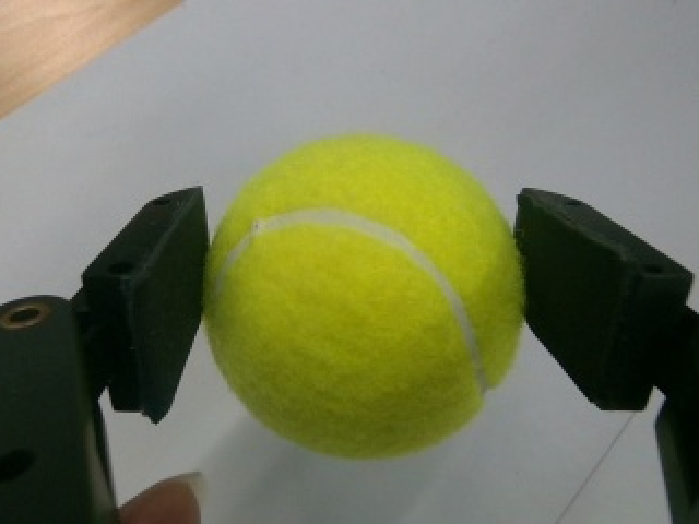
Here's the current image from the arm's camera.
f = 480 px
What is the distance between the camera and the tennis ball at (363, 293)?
About 71 mm.
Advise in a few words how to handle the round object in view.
Grip its sides evenly and firmly.
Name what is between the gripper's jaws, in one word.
Ball
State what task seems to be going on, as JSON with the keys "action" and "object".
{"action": "gripping", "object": "tennis ball"}
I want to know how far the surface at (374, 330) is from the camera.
I'd estimate 72 mm.
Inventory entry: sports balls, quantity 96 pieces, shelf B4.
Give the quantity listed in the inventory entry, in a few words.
96 pieces
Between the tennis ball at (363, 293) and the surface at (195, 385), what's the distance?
About 138 mm.
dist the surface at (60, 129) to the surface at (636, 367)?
They're about 253 mm apart.
